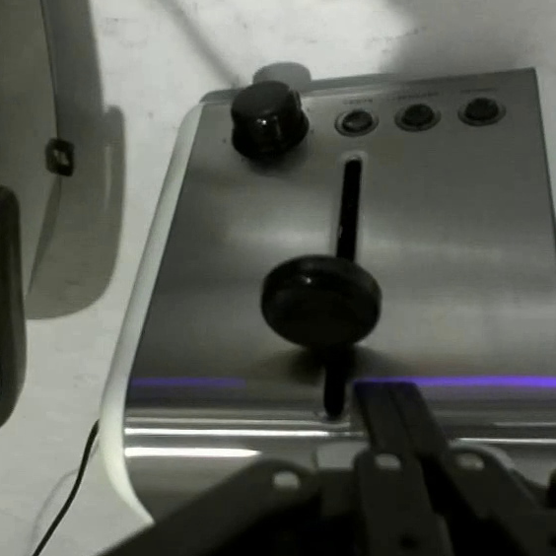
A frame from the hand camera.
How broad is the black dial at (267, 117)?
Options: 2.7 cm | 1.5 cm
2.7 cm
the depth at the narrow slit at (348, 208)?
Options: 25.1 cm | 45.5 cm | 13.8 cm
25.1 cm
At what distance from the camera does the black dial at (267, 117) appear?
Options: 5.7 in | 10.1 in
10.1 in
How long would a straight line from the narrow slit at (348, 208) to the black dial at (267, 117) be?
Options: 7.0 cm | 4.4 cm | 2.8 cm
4.4 cm
